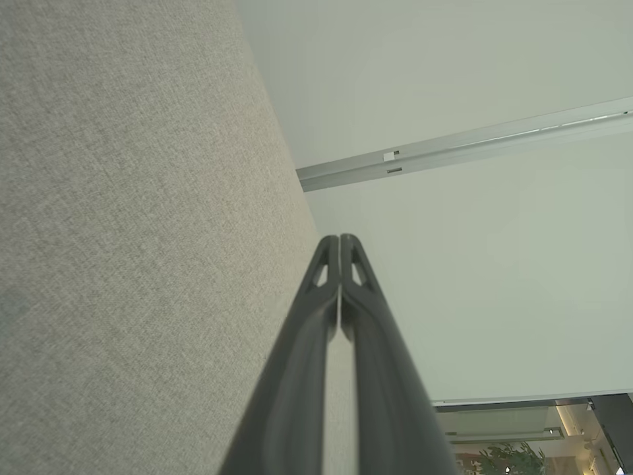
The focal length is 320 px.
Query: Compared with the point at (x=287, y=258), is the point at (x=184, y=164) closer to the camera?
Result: yes
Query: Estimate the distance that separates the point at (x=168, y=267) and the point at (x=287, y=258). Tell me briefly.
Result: Around 6.6in, point to point.
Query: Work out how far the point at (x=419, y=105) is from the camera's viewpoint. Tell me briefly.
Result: I'd estimate 25.5in.
